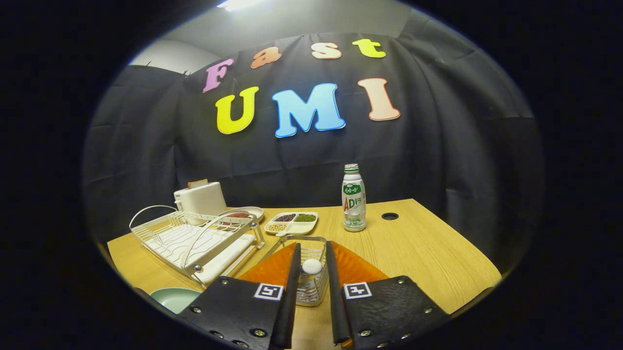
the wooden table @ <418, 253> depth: 23.9 centimetres
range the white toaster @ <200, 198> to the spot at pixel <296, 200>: 44.0 centimetres
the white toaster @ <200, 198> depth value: 49.4 centimetres
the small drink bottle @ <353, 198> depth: 37.9 centimetres
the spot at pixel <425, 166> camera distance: 64.5 centimetres
